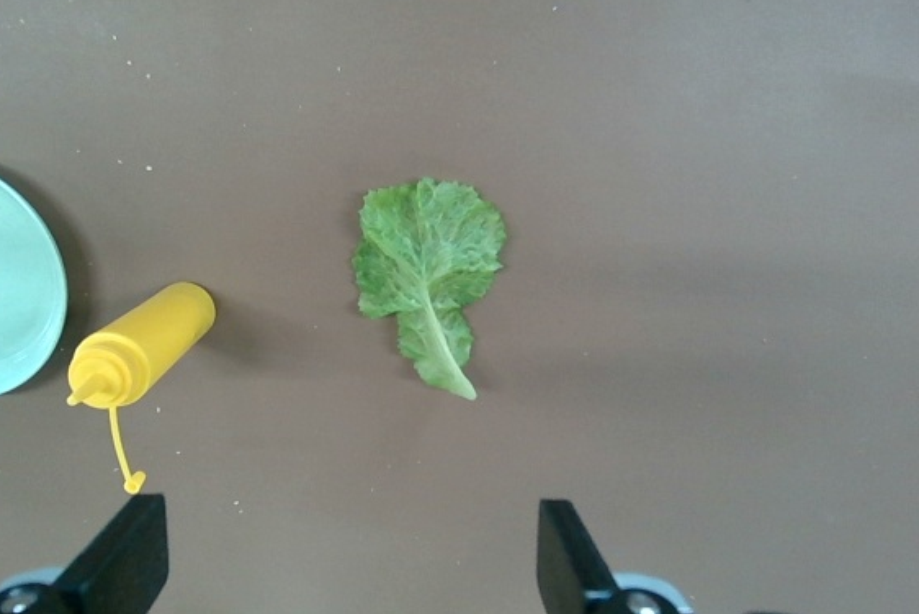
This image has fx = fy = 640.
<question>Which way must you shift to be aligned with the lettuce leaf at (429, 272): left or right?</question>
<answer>right</answer>
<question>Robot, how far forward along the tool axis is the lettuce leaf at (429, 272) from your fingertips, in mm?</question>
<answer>319 millimeters</answer>
